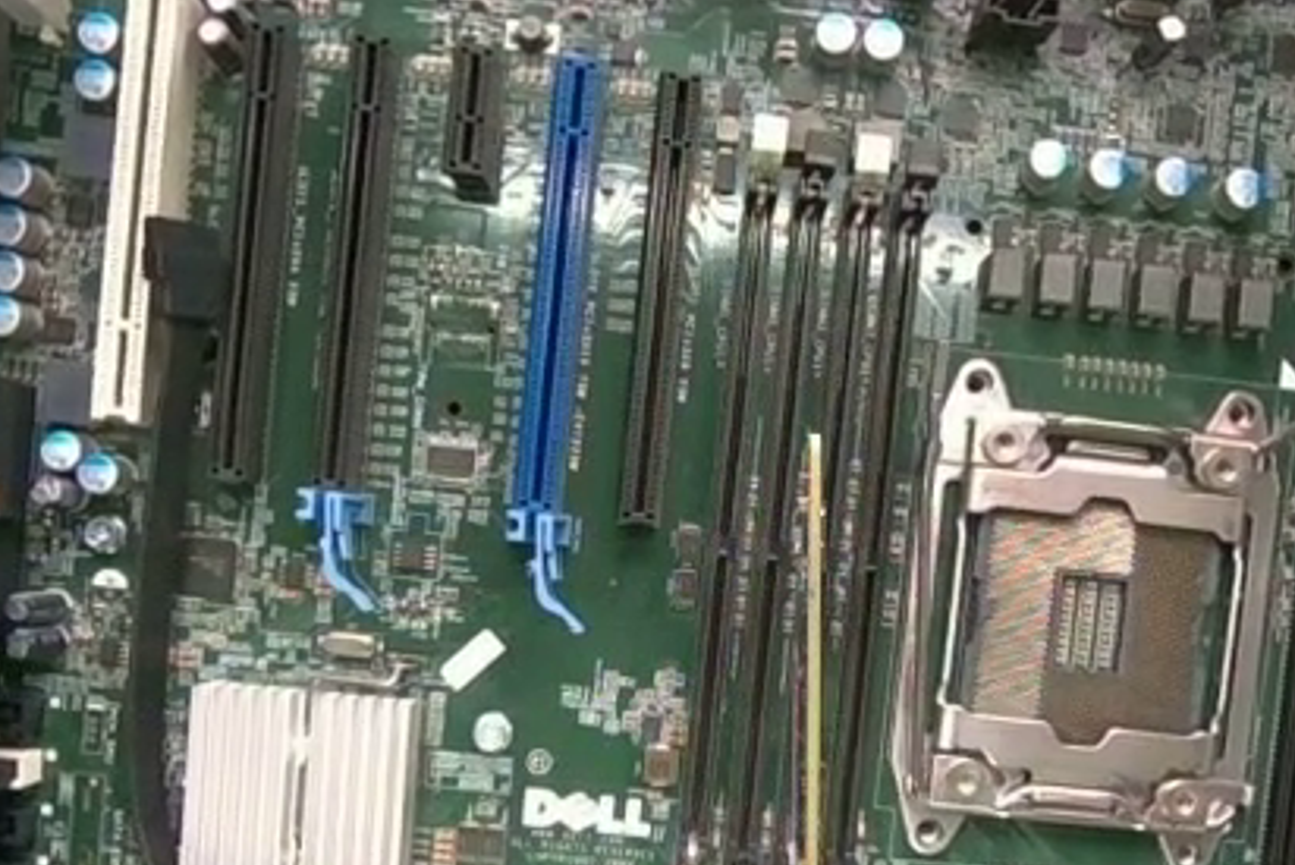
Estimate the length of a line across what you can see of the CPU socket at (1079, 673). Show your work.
Physical span ≈ 8.3 cm
Edge pixels: (1063, 821), (1107, 424)
Apparent span = √((1107 − 1063)² + (821 − 424)²) = 399 px
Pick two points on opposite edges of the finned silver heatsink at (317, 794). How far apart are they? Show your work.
Physical span ≈ 4.5 cm
Edge pixels: (187, 785), (412, 801)
Apparent span = √((412 − 187)² + (801 − 785)²) = 226 px
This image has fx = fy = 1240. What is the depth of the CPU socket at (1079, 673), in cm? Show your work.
Depth = focal length × physical span ÷ apparent span = 1240 × 8.3 ÷ 399 = 25.8 cm
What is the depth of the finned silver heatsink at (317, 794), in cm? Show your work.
Depth = focal length × physical span ÷ apparent span = 1240 × 4.5 ÷ 226 = 24.7 cm
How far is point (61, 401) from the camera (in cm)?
24.7
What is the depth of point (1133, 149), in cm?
25.8
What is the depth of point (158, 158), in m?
0.24
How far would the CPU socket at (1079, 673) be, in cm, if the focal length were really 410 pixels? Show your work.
Depth = focal length × physical span ÷ apparent span = 410 × 8.3 ÷ 399 = 8.5 cm
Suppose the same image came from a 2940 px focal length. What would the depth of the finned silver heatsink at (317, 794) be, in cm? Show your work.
Depth = focal length × physical span ÷ apparent span = 2940 × 4.5 ÷ 226 = 58.5 cm
